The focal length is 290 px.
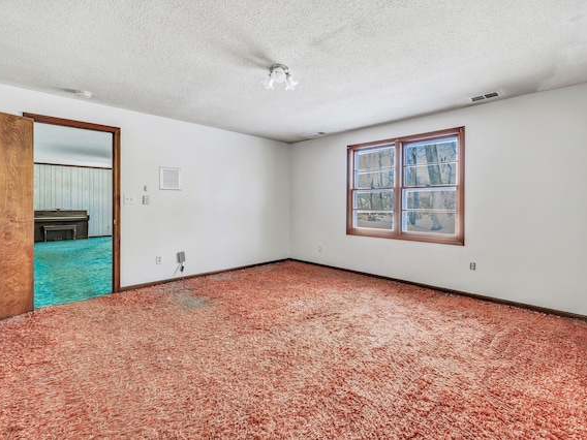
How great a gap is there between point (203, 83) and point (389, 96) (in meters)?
2.08

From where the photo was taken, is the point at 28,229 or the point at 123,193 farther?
the point at 123,193

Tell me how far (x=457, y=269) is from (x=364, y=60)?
287 cm

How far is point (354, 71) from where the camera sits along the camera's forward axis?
276cm

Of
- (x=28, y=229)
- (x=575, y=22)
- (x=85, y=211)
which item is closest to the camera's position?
(x=575, y=22)

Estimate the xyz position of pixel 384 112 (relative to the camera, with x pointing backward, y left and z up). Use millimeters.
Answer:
(-3964, -1258, 1480)

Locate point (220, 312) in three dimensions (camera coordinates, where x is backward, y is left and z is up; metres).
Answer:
(-3.23, 0.79, -1.01)

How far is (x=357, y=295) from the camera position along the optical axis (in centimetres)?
380

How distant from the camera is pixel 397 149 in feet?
14.6

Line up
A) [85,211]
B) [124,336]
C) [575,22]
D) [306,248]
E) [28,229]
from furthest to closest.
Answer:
[85,211], [306,248], [28,229], [124,336], [575,22]

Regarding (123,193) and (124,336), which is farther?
(123,193)

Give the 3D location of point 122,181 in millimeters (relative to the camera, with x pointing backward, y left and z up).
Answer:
(-4030, 2298, 523)

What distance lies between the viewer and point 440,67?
8.67 feet

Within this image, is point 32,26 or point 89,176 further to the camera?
point 89,176

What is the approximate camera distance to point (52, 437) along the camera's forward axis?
149cm

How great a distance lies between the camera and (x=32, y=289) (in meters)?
3.26

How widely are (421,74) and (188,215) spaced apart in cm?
375

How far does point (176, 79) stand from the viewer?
3004 mm

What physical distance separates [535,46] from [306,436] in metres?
3.19

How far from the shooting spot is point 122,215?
4042 millimetres

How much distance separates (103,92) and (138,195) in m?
1.36

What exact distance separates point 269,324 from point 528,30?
3185 mm

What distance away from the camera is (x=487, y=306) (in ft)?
10.9
